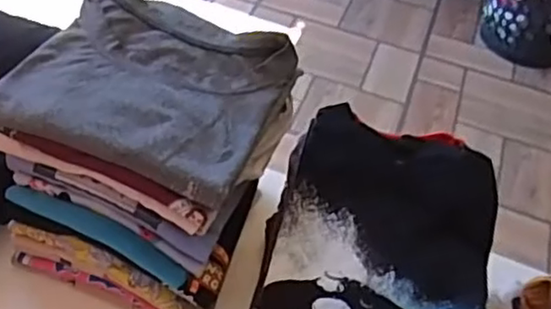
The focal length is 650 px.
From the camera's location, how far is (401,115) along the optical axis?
214.3 cm

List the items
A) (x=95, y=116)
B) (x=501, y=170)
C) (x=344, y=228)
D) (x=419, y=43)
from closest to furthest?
(x=95, y=116)
(x=344, y=228)
(x=501, y=170)
(x=419, y=43)

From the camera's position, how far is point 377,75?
2278mm

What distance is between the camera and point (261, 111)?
1.871 ft

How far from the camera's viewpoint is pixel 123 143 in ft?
1.605

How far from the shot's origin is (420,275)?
0.563 meters

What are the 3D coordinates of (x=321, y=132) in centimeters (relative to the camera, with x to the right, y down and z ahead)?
(4.1, -2.0, 63.2)

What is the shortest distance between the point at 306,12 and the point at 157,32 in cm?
192.1

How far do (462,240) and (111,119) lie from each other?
31.2cm

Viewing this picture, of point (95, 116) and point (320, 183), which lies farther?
point (320, 183)

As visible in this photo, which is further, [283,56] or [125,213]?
[283,56]

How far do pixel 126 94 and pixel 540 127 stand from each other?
189.6cm

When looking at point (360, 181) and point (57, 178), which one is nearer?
point (57, 178)

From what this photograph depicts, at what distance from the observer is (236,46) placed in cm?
60.7

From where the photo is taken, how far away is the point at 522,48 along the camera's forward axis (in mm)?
2396

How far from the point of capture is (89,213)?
1.781 ft

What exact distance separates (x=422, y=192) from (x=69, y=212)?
30.6cm

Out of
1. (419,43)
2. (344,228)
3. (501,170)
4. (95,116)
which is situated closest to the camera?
(95,116)

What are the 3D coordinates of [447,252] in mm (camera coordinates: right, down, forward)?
(140, 83, 573)

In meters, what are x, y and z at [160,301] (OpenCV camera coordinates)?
(-0.106, 0.137, 0.585)

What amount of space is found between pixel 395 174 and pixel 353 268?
101 millimetres

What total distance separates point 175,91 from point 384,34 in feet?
6.647

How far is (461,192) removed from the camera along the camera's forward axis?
59.5 cm
